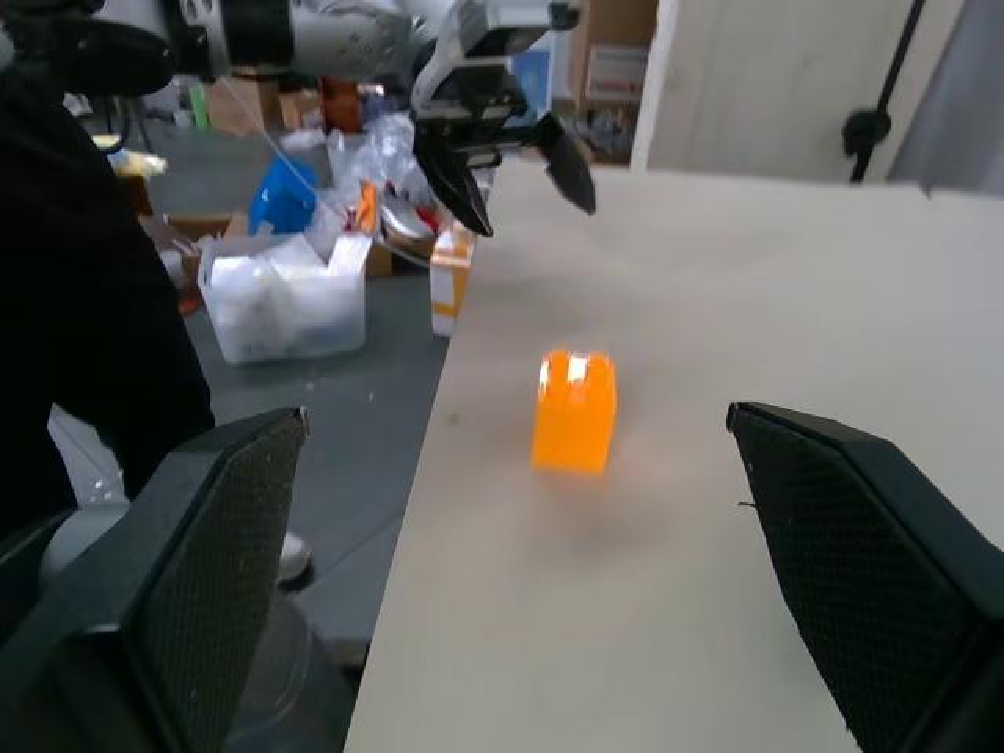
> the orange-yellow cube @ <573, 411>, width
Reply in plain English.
31mm
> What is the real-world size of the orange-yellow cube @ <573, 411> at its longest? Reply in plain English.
My estimate is 51mm.
